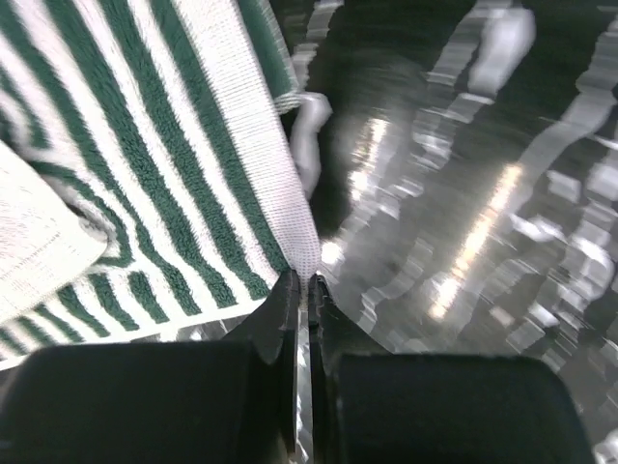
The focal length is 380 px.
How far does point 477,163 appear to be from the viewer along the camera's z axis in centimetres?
14.7

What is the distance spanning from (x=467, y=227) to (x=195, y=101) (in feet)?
0.388

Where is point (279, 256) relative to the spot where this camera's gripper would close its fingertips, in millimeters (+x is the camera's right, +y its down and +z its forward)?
(-11, -11, 4)

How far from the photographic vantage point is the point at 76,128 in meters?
0.130

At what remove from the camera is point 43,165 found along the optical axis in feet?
0.447

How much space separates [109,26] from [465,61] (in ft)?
0.387

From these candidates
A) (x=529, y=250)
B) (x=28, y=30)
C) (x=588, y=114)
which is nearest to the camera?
(x=28, y=30)

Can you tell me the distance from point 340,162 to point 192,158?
0.055 m

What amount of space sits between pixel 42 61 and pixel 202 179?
6.1 cm

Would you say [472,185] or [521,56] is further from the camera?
[472,185]

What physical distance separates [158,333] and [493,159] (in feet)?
0.543

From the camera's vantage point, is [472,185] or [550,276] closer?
[472,185]

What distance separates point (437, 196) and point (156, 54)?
0.115 metres

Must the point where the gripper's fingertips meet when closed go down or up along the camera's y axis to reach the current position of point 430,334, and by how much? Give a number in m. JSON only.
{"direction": "down", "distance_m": 0.030}

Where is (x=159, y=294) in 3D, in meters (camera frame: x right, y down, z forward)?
(-0.066, 0.026, 0.165)

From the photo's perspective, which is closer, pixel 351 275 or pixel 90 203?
pixel 90 203

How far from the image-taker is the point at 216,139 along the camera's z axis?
132 mm

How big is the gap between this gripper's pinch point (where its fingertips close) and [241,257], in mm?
29

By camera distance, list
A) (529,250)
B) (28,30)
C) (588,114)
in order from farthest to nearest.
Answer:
1. (529,250)
2. (588,114)
3. (28,30)

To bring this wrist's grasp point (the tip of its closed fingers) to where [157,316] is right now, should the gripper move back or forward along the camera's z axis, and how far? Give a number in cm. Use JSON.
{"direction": "forward", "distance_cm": 2.2}

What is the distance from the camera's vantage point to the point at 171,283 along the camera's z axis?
163 millimetres

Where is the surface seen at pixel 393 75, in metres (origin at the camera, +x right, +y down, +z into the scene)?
(0.029, -0.056, 0.133)

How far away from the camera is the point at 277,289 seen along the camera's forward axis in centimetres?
12.1

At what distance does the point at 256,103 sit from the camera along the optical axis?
128 millimetres

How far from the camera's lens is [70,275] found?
0.156 metres

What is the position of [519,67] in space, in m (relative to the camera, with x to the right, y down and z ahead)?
(0.074, -0.060, 0.132)

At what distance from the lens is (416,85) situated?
0.134 metres
